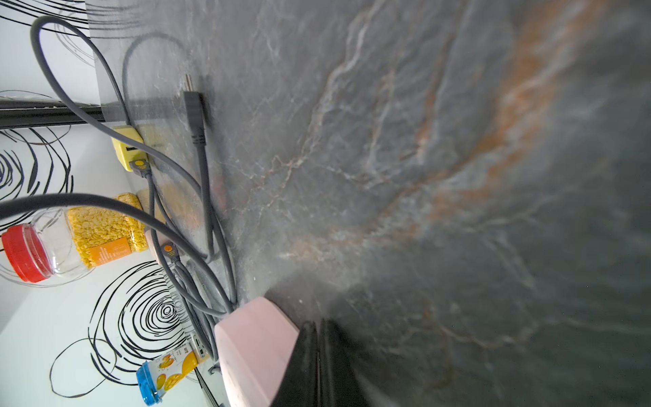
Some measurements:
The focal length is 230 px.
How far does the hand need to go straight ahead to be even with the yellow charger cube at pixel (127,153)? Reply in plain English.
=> Approx. 208 mm.
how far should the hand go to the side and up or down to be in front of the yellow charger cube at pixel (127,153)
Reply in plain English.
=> 235 mm to the left and 15 mm up, roughly.
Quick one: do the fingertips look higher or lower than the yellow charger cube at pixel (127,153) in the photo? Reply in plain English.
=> In the photo, the fingertips appear lower than the yellow charger cube at pixel (127,153).
